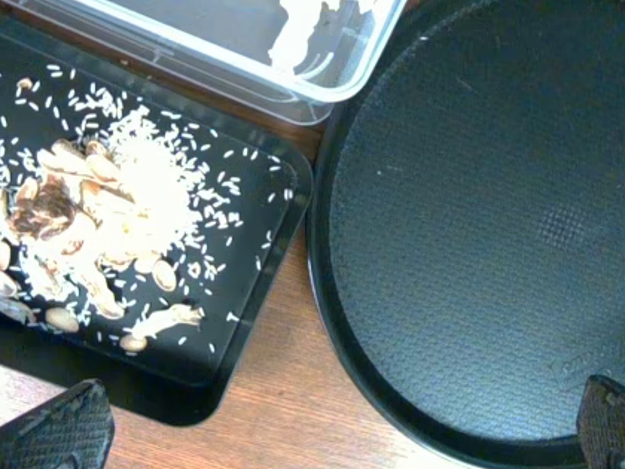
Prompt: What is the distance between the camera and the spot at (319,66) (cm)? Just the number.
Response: 31.0

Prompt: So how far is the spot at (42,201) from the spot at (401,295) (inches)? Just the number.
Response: 9.4

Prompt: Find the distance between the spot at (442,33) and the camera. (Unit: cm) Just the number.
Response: 31.9

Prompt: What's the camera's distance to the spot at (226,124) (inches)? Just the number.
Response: 12.4

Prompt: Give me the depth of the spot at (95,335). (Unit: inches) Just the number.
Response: 12.9

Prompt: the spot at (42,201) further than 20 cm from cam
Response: yes

